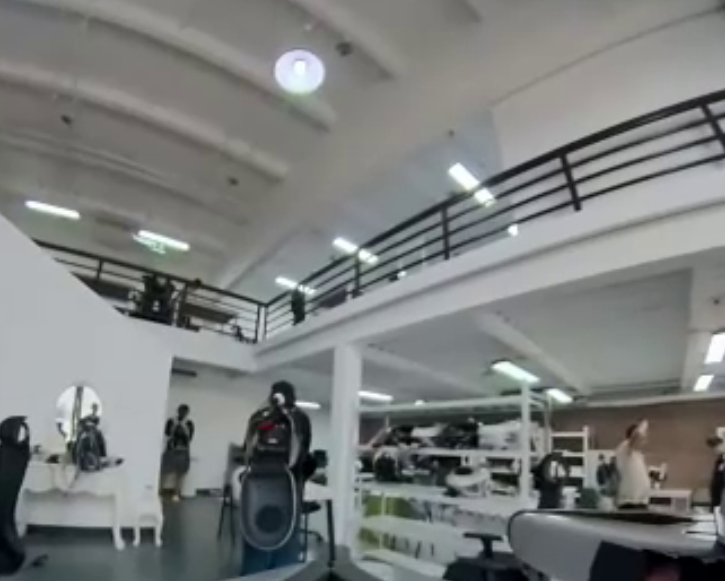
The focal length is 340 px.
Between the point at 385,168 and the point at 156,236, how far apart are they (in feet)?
15.387

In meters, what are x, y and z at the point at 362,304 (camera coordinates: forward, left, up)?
(3.653, -0.002, -0.138)

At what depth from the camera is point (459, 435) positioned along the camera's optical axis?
261.4cm

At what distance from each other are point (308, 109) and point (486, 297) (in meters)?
4.015

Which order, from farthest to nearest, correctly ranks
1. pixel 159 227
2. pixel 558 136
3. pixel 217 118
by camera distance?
pixel 159 227 → pixel 217 118 → pixel 558 136

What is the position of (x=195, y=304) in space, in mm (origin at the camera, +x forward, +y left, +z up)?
(5103, 2628, -116)

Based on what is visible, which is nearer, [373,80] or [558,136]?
[558,136]

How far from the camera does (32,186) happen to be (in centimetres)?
496.1

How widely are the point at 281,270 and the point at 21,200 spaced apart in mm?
5622

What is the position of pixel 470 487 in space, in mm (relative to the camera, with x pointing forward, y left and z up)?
(2499, -962, -1583)

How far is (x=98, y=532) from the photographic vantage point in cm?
215.3

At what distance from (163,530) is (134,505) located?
638 mm

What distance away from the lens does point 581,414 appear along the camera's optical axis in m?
5.939

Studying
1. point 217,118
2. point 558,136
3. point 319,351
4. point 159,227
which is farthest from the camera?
point 159,227

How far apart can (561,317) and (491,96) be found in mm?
2536

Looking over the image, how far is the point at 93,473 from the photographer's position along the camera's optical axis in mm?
2107

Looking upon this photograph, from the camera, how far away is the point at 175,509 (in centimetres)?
333.1

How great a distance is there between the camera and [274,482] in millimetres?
1672

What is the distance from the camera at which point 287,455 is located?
1777 mm

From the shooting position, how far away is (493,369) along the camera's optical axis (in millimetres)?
4061

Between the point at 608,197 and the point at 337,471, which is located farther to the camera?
the point at 337,471

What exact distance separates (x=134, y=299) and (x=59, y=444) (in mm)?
2664
